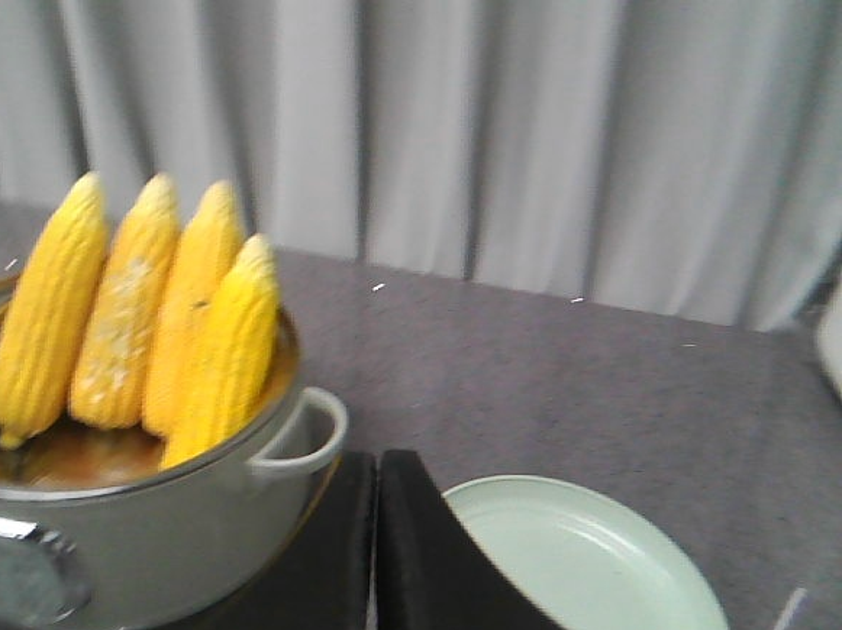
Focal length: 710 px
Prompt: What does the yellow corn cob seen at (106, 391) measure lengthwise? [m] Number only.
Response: 0.174

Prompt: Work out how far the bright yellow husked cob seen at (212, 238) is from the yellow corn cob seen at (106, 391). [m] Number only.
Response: 0.121

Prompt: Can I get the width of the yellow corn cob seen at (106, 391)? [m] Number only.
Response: 0.041

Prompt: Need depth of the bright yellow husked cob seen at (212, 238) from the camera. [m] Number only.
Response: 0.474

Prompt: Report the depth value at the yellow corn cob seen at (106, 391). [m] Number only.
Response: 0.463

